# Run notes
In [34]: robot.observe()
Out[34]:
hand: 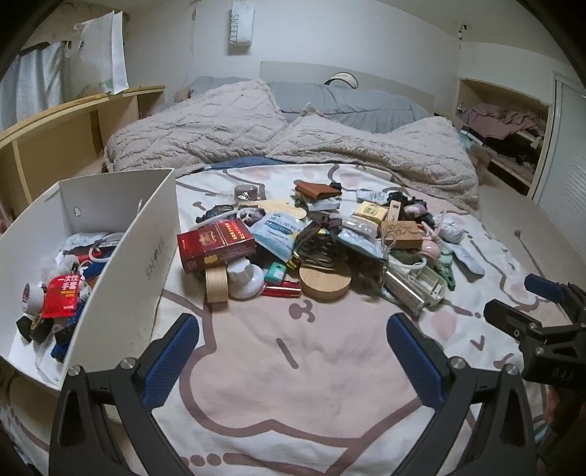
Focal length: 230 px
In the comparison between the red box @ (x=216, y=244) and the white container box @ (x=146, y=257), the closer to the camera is the white container box.
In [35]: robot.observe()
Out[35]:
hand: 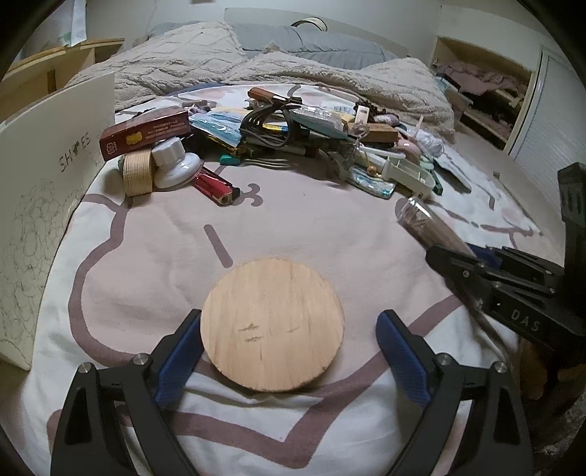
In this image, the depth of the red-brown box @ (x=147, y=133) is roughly 0.15 m.
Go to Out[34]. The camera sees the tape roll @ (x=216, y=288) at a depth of 0.24 m.
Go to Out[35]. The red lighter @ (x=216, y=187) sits 0.17 m from the camera.
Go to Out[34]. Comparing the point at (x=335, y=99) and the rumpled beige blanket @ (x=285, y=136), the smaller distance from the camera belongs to the rumpled beige blanket @ (x=285, y=136).
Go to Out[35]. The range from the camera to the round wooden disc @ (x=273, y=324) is 0.09 m.
